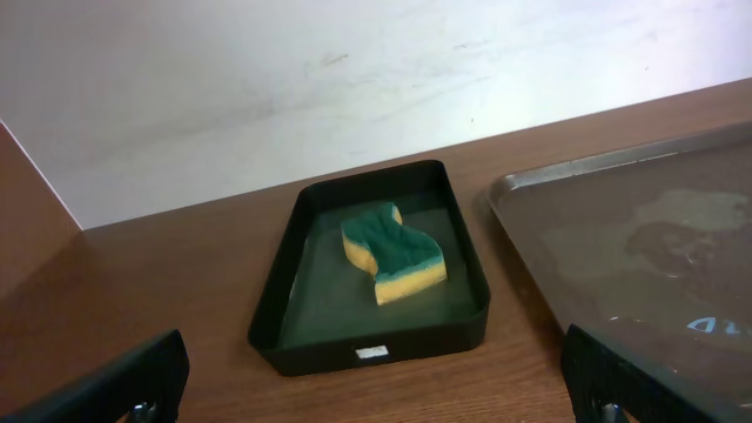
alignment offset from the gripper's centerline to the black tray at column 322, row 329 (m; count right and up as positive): (-0.048, -0.165)
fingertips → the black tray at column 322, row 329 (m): 0.250
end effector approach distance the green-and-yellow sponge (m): 0.235
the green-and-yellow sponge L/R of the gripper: right
